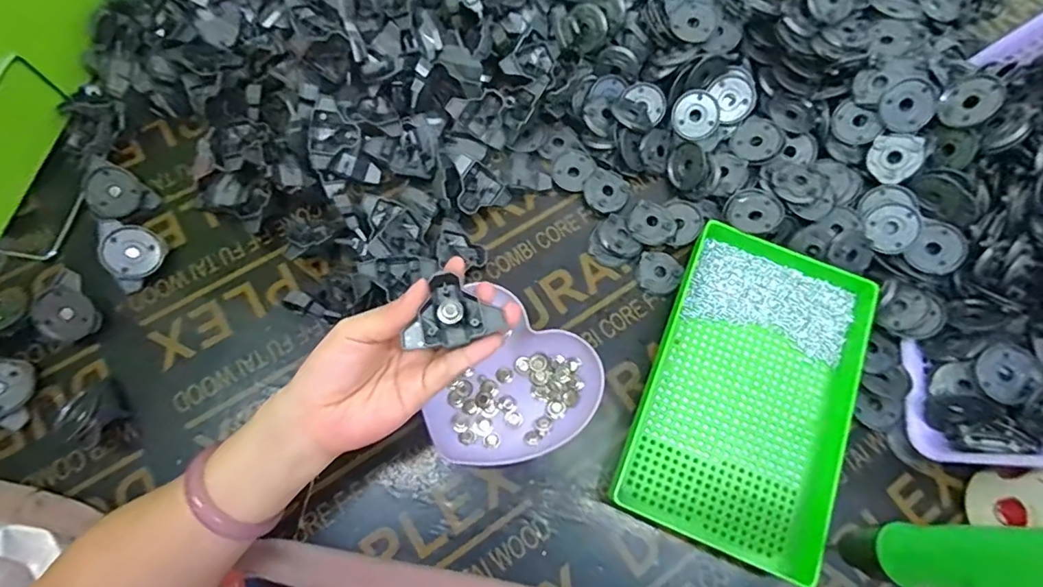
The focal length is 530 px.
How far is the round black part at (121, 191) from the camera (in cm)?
47.0
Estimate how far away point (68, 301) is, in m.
0.42
